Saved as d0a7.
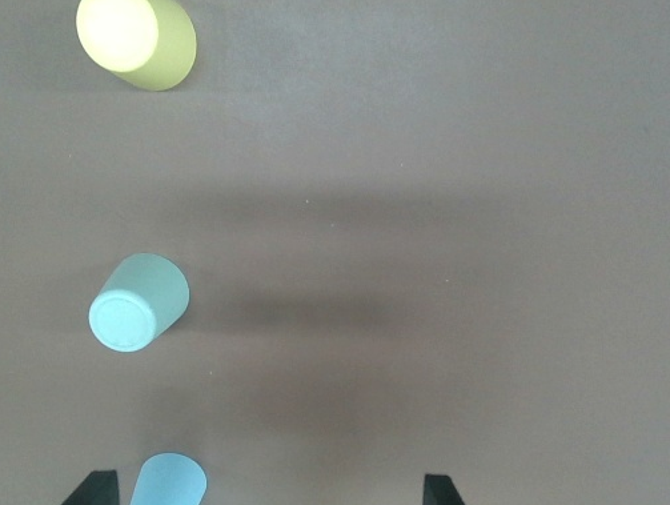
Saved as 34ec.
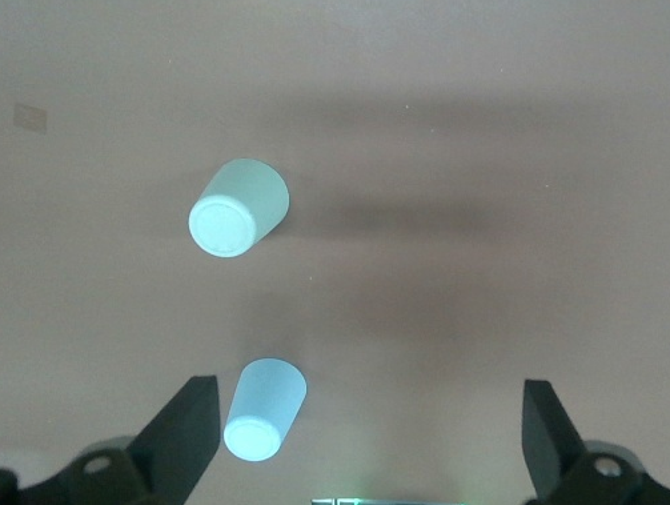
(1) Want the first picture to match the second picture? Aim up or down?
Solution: down
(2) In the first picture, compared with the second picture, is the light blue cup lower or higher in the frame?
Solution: lower
